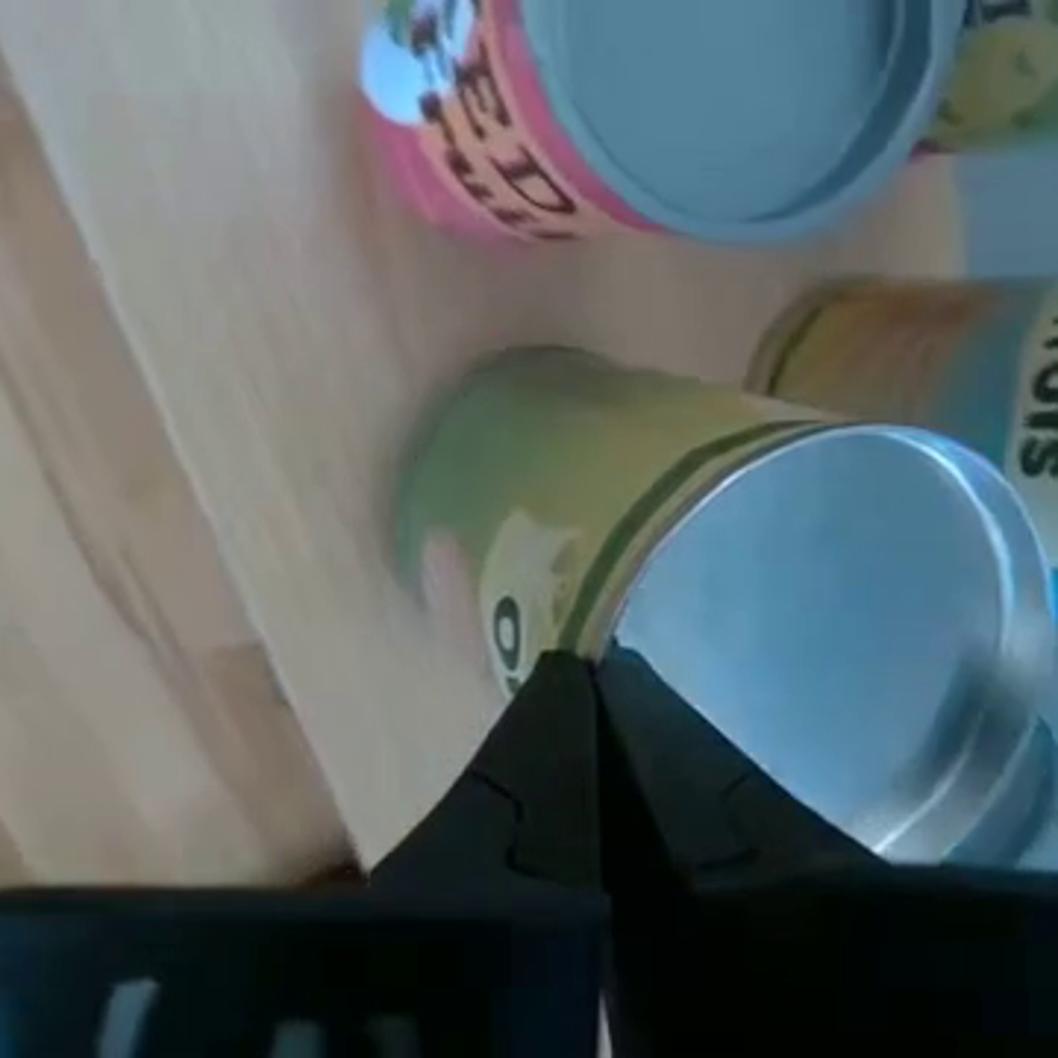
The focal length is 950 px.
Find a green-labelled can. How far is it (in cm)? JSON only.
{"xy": [650, 512], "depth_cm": 11.2}
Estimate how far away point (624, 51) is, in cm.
12.0
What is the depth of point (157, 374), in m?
0.177
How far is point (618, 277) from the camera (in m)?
0.206
